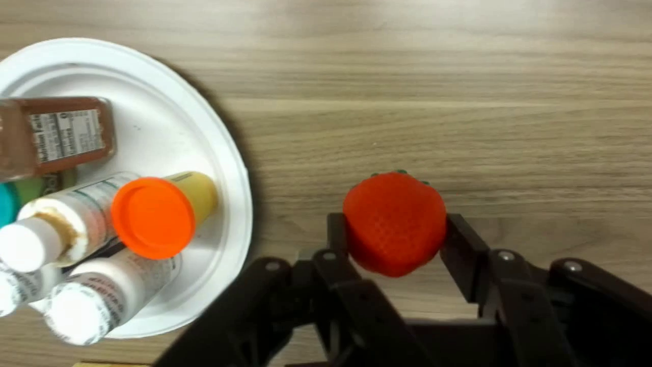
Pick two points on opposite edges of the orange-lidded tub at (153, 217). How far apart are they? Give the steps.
True size ≈ 4.9 cm
Edge pixels: (160, 178), (171, 257)
Size in pixels = sqrt((171 - 160)^2 + (257 - 178)^2) = 80 px
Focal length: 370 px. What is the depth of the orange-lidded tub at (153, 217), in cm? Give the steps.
Distance from the camera = focal length * true size / size in pixels = 370 * 4.9 / 80 = 22.7 cm
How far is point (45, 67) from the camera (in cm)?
24.4
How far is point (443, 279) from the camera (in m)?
0.28
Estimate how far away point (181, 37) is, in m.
0.25
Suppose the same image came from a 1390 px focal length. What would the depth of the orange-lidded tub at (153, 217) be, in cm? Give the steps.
Distance from the camera = focal length * true size / size in pixels = 1390 * 4.9 / 80 = 85.1 cm
